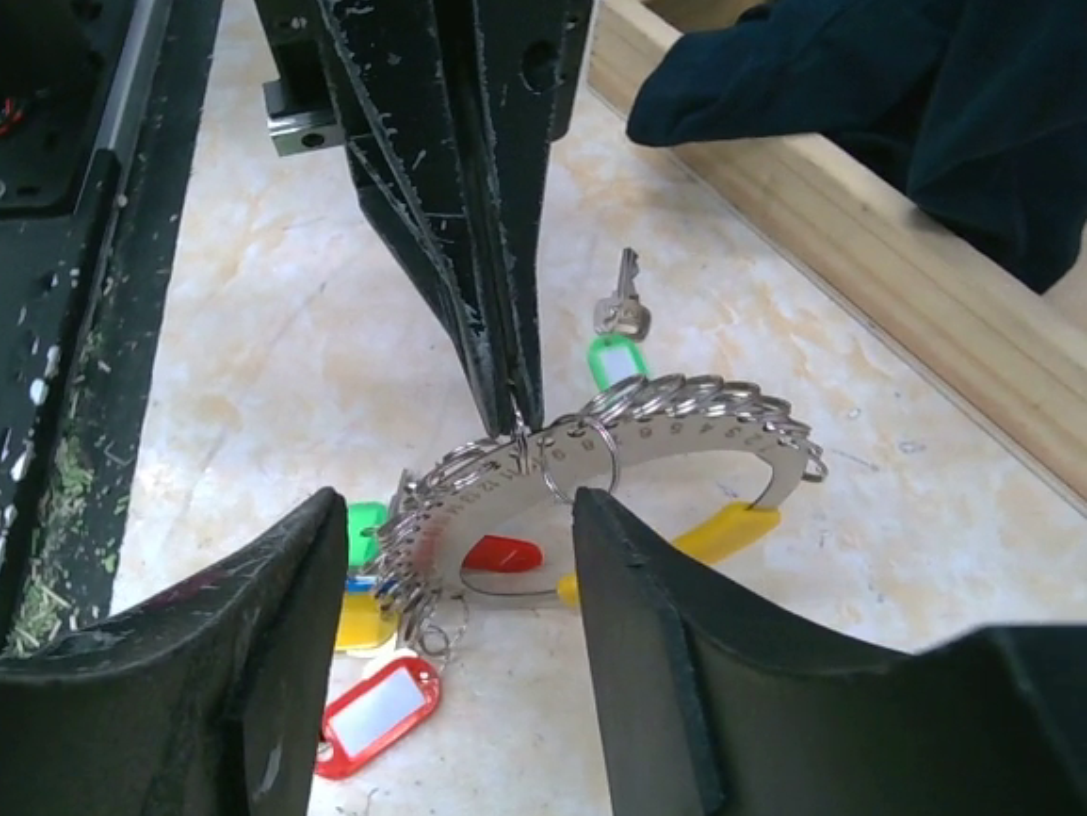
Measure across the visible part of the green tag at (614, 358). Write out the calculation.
Real size ≈ 2.3 cm
Endpoints: (589, 366), (640, 351)
Size in the image = √((640 - 589)² + (366 - 351)²) = 53 px
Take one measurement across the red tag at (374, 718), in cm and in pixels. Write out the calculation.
Real size ≈ 2.2 cm
Endpoints: (351, 687), (393, 743)
Size in the image = √((393 - 351)² + (743 - 687)²) = 70 px
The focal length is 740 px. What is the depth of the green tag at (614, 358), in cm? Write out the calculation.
Distance = focal length · real size / size in the image = 740 · 2.3 / 53 = 32.1 cm
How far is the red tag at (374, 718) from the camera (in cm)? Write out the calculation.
Distance = focal length · real size / size in the image = 740 · 2.2 / 70 = 23.3 cm
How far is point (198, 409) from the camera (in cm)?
30.1
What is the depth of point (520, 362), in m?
0.166
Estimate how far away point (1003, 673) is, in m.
0.036
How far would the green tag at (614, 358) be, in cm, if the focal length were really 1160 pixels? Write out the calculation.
Distance = focal length · real size / size in the image = 1160 · 2.3 / 53 = 50.3 cm
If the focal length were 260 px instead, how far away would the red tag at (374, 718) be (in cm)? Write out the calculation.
Distance = focal length · real size / size in the image = 260 · 2.2 / 70 = 8.2 cm
